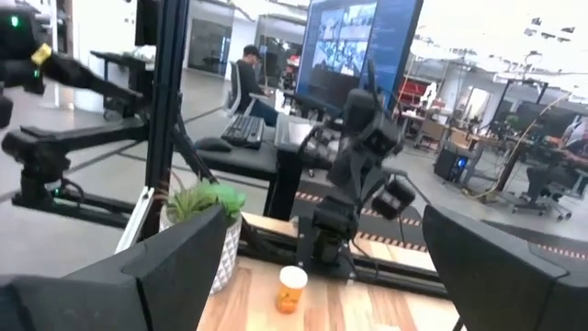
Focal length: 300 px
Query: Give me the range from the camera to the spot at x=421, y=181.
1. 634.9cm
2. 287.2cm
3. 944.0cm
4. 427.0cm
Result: 4.
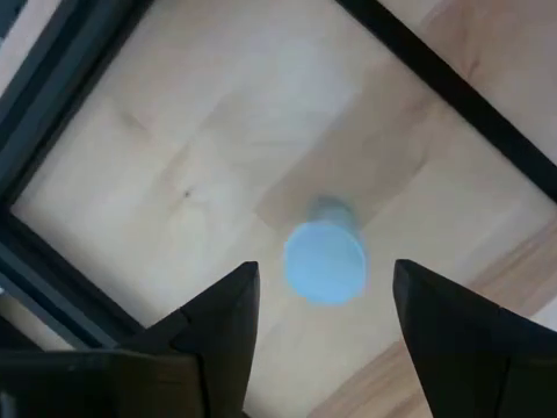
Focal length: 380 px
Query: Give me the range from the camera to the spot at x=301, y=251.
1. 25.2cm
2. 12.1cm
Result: 2.
